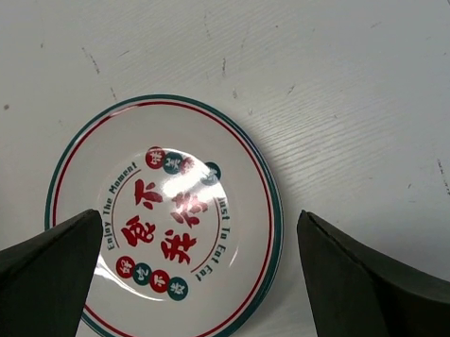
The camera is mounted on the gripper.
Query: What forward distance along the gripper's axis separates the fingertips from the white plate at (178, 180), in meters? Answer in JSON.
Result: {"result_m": 0.105}
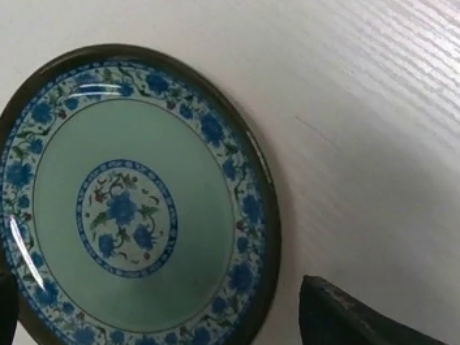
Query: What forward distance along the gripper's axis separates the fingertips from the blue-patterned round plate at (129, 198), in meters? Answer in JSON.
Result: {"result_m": 0.076}
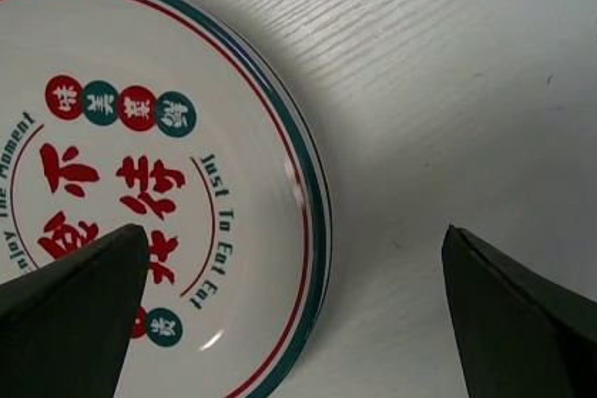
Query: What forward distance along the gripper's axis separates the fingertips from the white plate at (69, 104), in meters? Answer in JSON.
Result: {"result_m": 0.087}
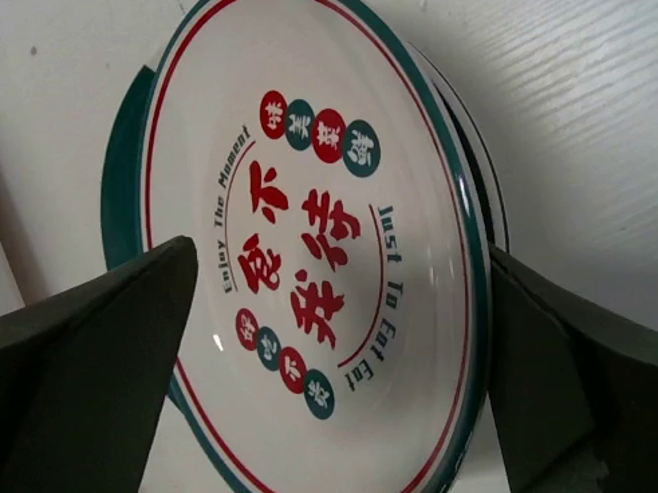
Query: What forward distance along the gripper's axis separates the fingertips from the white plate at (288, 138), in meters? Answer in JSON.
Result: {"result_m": 0.053}
